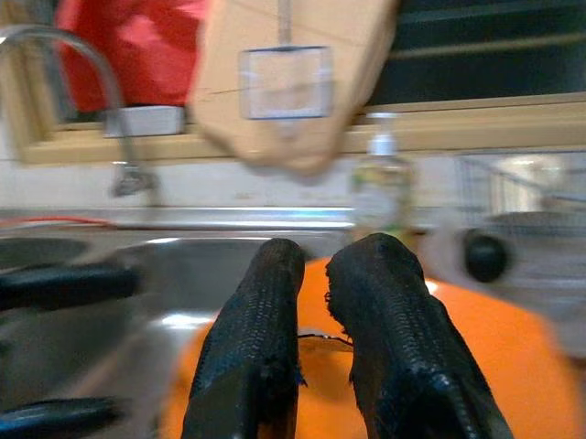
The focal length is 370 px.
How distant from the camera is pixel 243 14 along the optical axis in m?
0.581

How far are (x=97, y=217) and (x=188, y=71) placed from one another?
0.324 metres

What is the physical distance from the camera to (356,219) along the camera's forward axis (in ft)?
1.616

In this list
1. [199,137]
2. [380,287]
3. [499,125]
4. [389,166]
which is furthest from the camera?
[199,137]

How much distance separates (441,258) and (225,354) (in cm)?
40.3

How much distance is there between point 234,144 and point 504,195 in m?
0.404

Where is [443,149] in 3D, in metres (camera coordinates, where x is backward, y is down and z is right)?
(-0.560, -0.101, 0.230)

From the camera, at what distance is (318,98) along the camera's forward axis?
0.535 m

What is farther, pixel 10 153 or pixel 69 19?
pixel 10 153

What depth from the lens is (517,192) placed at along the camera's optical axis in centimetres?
43.8

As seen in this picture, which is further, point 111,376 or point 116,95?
point 116,95

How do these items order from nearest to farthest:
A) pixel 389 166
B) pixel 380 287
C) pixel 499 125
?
pixel 380 287 < pixel 389 166 < pixel 499 125

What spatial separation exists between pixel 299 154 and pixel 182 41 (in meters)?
0.293

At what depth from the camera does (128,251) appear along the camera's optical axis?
1.907ft

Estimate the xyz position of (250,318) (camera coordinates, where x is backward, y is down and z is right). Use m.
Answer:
(-0.065, 0.018, -0.008)

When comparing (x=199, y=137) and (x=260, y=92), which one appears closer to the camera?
(x=260, y=92)

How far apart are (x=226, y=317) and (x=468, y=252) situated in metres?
0.343

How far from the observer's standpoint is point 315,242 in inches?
20.85

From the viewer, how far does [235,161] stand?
0.640 m

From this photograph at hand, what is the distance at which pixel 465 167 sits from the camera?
55.3 centimetres

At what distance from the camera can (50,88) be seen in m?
0.760

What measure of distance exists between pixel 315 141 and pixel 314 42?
0.484 feet

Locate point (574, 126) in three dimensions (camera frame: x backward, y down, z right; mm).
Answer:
(-517, -126, 397)
